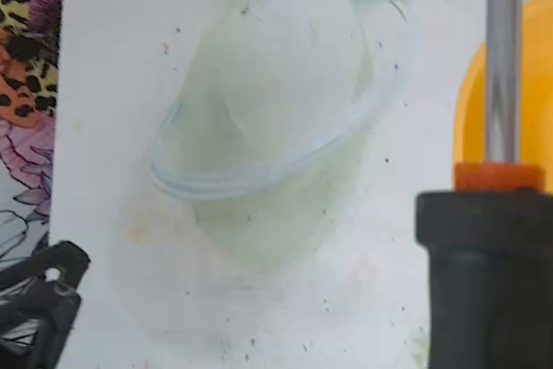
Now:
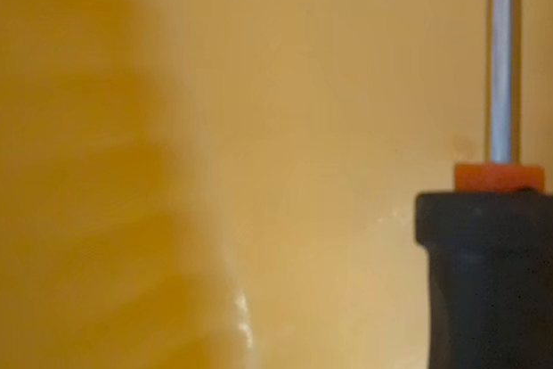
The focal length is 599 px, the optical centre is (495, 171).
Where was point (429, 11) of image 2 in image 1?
out of view
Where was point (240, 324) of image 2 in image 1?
out of view
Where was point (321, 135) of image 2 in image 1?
out of view
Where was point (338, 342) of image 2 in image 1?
out of view
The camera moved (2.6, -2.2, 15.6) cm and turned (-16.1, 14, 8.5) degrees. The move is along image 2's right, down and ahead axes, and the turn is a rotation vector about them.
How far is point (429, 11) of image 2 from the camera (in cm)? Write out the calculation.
Same point in image 1: out of view, so can't triangulate
Depth by eye ≈ 12.2 cm
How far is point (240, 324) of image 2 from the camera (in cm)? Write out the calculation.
Same point in image 1: out of view, so can't triangulate
Depth by eye ≈ 15.5 cm
